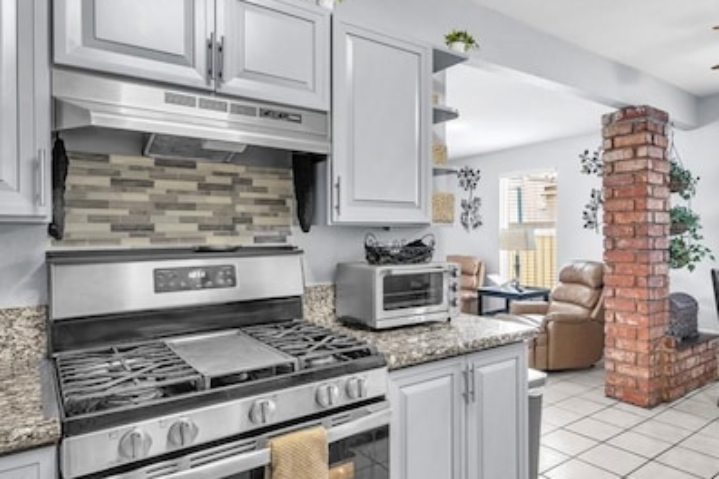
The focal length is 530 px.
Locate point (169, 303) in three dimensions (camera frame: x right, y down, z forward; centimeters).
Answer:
(-61, 22, 189)

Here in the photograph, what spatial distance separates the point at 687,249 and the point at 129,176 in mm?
3818

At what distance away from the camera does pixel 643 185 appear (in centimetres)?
358

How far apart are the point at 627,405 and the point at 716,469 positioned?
1.02 meters

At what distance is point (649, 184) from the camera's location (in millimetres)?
3577

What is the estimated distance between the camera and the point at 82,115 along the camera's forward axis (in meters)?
1.57

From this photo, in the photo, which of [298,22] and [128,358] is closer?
[128,358]

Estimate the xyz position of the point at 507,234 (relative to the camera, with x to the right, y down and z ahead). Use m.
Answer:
(1.87, -0.05, 6.43)

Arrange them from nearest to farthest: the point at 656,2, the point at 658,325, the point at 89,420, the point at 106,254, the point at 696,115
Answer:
1. the point at 89,420
2. the point at 106,254
3. the point at 656,2
4. the point at 658,325
5. the point at 696,115

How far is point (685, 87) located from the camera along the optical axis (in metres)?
4.16

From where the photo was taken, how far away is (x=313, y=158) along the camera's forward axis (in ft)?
7.07

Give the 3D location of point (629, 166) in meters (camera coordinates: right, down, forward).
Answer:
(2.01, -0.55, 3.69)

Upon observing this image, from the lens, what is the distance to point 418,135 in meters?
2.23

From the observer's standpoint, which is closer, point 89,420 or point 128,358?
point 89,420

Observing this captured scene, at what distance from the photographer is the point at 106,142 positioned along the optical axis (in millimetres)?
1864

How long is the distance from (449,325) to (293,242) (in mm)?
734

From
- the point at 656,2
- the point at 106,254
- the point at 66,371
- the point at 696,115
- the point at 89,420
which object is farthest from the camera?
the point at 696,115

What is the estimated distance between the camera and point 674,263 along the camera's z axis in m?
3.81

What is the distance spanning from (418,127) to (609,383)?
9.14ft

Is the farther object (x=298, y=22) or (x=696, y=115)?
(x=696, y=115)

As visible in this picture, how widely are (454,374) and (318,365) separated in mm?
554

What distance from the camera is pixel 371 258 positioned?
2.26m

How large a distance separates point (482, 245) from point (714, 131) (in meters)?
3.70
